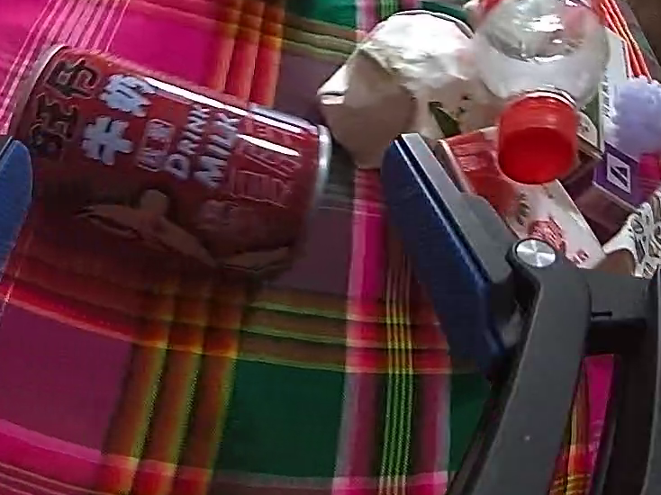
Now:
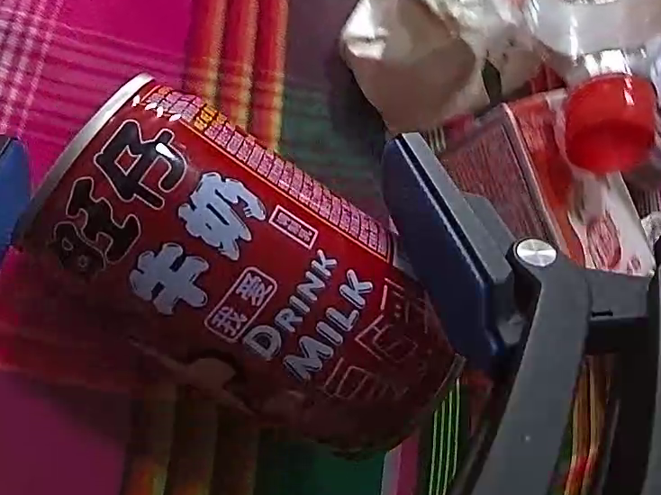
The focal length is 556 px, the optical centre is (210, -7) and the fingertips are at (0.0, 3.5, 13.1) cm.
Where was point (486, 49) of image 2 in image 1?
[433, 98]
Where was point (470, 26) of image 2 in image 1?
[412, 77]
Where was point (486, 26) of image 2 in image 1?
[430, 78]
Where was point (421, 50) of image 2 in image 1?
[373, 97]
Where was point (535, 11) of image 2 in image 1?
[481, 67]
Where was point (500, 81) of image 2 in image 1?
[458, 128]
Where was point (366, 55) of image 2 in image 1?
[333, 104]
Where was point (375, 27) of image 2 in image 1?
[343, 84]
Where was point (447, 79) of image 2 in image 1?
[398, 120]
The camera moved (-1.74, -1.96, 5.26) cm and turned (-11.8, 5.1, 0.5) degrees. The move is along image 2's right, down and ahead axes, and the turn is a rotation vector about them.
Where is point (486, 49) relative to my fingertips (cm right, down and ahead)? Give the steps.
Same point in image 1: (433, 98)
Lens distortion: large, but it has little effect on this depth
Without the rotation = (433, 98) rotated by (11.8, -5.1, -0.5) degrees = (374, -21)
Disparity in x = 374 − 486 = -112 px
Pixels from centre = 374 − 210 = 164 px
Depth = (focal length × move right − pixels from centre × move ahead) / disparity = (556 × (-1.74) − 164 × 5.26) / (-112) = (-967.44 − 862.64) / (-112) = -1830.08 / (-112) = 16.3 cm
Right of the camera ≈ 8.9 cm
Down from the camera ≈ 1.8 cm
From the fingertips = (right, down, depth) − fingertips = (8.9, 1.8, 16.3) − (0.0, 3.5, 13.1) = (8.9, -1.7, 3.2) cm
Would the fingertips close on that exact spot? no
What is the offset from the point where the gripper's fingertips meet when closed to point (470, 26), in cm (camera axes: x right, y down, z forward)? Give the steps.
Same point in image 1: (412, 77)
Lens distortion: large, but it has little effect on this depth
Without the rotation = (412, 77) rotated by (11.8, -5.1, -0.5) degrees = (356, -40)
Disparity in x = 356 − 470 = -114 px
Pixels from centre = 356 − 210 = 146 px
Depth = (focal length × move right − pixels from centre × move ahead) / disparity = (556 × (-1.74) − 146 × 5.26) / (-114) = (-967.44 − 767.96) / (-114) = -1735.4 / (-114) = 15.2 cm
Right of the camera ≈ 7.7 cm
Down from the camera ≈ 1.0 cm
From the fingertips = (right, down, depth) − fingertips = (7.7, 1.0, 15.2) − (0.0, 3.5, 13.1) = (7.7, -2.5, 2.1) cm
Would the fingertips close on that exact spot? no
